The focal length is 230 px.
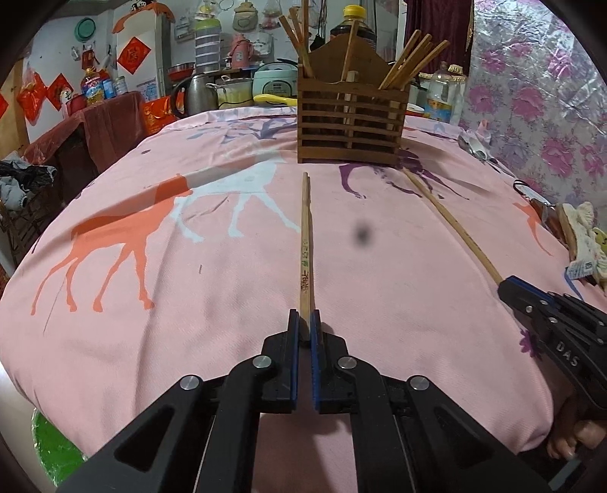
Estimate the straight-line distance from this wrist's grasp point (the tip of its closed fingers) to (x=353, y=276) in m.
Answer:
0.047

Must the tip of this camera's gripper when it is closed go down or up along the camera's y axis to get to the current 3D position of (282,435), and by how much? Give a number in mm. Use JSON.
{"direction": "down", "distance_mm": 45}

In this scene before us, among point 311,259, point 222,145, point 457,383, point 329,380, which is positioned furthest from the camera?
point 222,145

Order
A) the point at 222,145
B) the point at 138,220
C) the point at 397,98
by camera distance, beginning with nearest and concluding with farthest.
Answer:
the point at 138,220
the point at 397,98
the point at 222,145

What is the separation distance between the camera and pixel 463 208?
0.758 ft

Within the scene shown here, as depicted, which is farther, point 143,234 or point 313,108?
point 313,108

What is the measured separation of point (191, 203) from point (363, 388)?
22.6cm

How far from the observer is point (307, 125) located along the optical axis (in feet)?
0.859

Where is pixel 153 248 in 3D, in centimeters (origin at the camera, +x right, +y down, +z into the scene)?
(-12.9, -0.8, 16.8)

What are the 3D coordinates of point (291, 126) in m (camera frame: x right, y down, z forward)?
(-0.026, -0.270, 0.426)

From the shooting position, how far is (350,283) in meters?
0.151

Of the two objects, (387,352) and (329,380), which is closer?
(329,380)

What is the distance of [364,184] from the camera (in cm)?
25.1

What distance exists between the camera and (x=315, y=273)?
156mm

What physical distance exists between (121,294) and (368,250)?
0.192m

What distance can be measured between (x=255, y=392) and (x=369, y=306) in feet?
0.305

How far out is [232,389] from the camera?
62mm

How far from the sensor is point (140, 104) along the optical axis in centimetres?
130.8

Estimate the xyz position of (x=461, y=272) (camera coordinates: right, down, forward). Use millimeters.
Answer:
(127, 12, 158)

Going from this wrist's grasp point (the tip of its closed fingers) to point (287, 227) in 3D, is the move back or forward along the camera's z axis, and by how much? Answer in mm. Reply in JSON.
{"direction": "forward", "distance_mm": 61}

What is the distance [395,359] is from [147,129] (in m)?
2.260

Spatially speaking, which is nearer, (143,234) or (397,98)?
(143,234)

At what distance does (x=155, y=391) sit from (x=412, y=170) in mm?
367

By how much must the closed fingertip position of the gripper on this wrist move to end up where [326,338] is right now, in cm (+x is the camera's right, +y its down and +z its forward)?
(0.9, 0.0, -3.5)

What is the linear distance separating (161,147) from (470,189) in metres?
0.575

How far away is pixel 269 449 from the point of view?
0.253ft

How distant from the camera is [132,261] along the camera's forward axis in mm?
157
